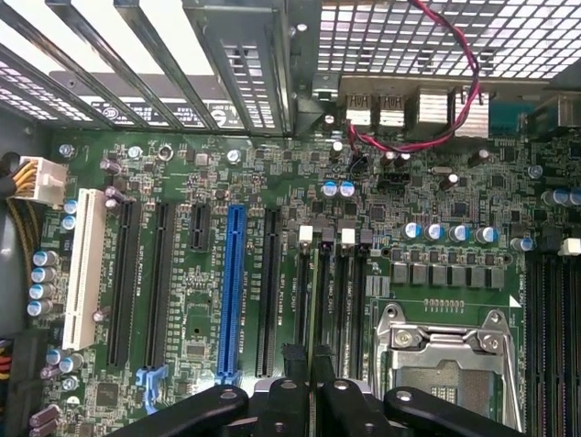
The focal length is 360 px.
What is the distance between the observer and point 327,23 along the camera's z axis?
139mm

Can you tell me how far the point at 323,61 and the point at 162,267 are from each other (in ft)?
0.453

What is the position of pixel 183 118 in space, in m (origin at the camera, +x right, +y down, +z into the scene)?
(-0.058, -0.054, 0.195)

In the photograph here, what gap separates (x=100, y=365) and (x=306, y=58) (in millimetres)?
197

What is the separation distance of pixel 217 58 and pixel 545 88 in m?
0.161

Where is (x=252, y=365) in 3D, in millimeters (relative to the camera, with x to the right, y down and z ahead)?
(-21, 81, 198)

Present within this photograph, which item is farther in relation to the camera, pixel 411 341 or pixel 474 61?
pixel 411 341

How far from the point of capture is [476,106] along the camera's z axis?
18.0 cm

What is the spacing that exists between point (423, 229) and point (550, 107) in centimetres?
9.1

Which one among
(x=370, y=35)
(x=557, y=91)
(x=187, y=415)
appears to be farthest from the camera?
(x=557, y=91)

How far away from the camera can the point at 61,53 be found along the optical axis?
134 millimetres

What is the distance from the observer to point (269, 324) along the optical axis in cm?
19.8

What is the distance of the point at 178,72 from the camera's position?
14.3cm

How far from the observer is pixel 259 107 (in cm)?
17.3

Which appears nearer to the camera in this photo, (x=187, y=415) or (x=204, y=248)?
(x=187, y=415)

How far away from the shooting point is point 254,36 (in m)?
0.115

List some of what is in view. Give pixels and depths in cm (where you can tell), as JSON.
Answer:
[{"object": "processor socket", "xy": [446, 351], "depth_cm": 18.8}, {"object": "ram", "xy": [313, 311]}, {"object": "motherboard", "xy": [437, 195], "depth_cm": 20.5}]

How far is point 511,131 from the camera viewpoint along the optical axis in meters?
0.206
